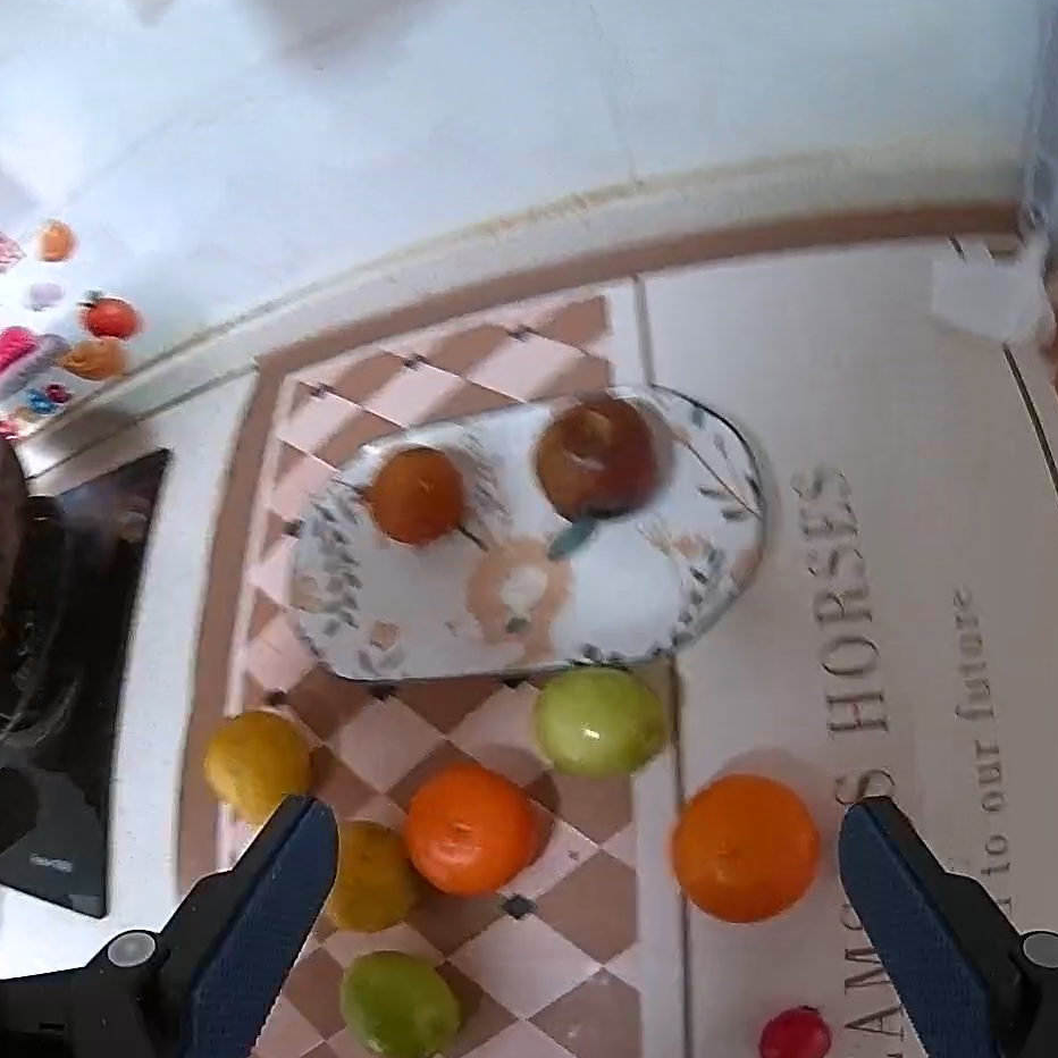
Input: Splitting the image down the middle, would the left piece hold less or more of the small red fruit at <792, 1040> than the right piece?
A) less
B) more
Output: A
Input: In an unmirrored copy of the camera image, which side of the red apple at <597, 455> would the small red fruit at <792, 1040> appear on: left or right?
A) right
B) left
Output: A
